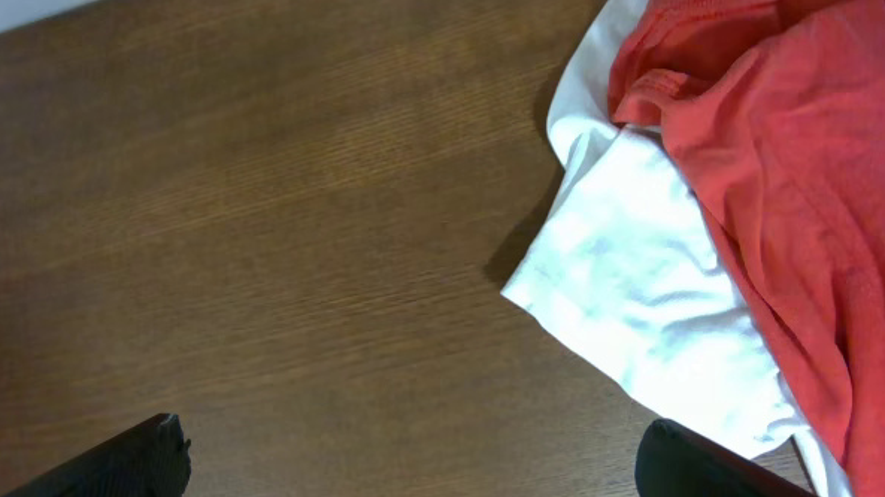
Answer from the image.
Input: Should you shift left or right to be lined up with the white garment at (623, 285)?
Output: right
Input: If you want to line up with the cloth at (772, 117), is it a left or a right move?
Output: right
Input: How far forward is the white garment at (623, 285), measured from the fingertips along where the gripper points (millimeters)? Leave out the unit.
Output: 138
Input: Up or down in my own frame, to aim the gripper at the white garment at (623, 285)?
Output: down
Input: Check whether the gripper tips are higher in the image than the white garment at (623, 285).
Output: no
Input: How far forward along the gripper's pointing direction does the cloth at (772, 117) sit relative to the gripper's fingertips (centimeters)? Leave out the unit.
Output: 14.4
